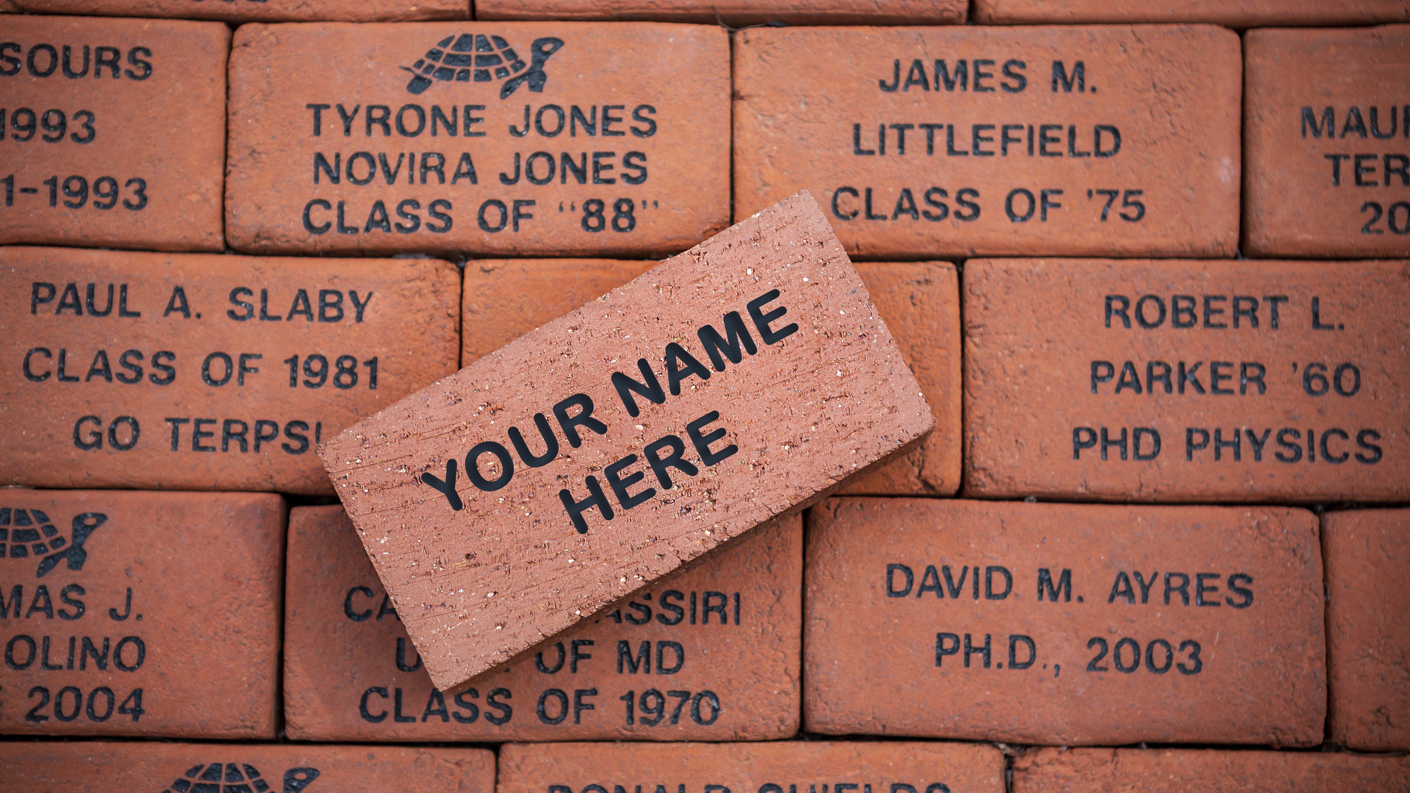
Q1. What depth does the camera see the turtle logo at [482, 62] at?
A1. 38.6 cm

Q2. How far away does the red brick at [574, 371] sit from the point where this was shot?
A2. 34.7 cm

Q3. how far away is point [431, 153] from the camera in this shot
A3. 38.4 cm

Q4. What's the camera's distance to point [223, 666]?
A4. 37.6 cm

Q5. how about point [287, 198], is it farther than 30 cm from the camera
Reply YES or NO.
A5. YES

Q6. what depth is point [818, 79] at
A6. 38.6 cm

